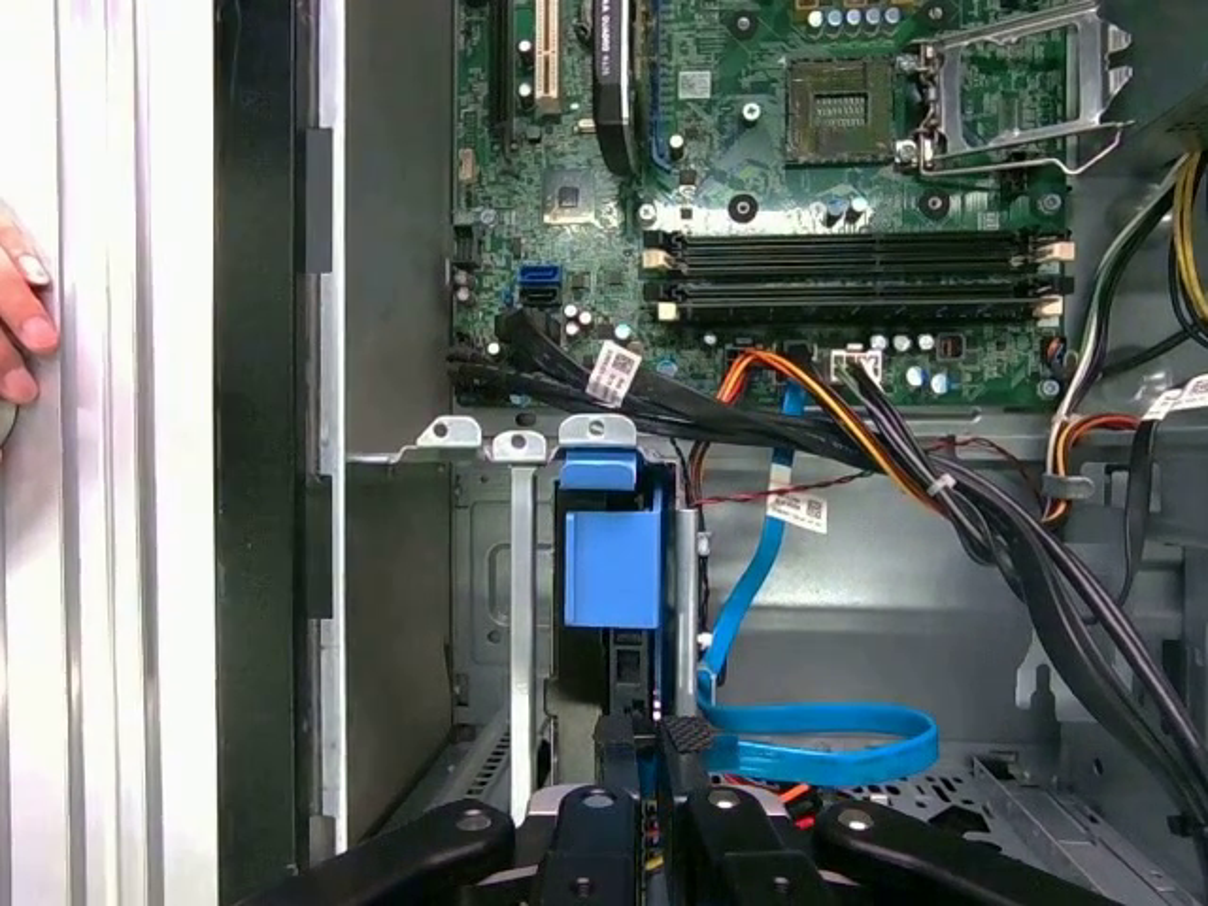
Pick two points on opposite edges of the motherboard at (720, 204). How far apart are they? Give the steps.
Real size ≈ 24.5 cm
Edges: (455, 204), (1067, 204)
Size in pixels = 1067 - 455 = 612 px
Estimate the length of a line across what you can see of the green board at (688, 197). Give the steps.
Real size ≈ 24.5 cm
Edges: (455, 189), (1064, 210)
Size in pixels = sqrt((1064 - 455)^2 + (210 - 189)^2) = 609 px
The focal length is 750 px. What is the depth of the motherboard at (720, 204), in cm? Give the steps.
Depth = focal length * real size / size in pixels = 750 * 24.5 / 612 = 30.0 cm
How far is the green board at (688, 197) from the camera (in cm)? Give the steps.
Depth = focal length * real size / size in pixels = 750 * 24.5 / 609 = 30.2 cm
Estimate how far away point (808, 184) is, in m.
0.301
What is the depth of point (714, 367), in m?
0.303
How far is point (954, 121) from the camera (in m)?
0.291
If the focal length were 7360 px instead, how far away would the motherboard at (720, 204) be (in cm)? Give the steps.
Depth = focal length * real size / size in pixels = 7360 * 24.5 / 612 = 294.6 cm
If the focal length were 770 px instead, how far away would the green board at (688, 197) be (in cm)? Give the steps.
Depth = focal length * real size / size in pixels = 770 * 24.5 / 609 = 31.0 cm
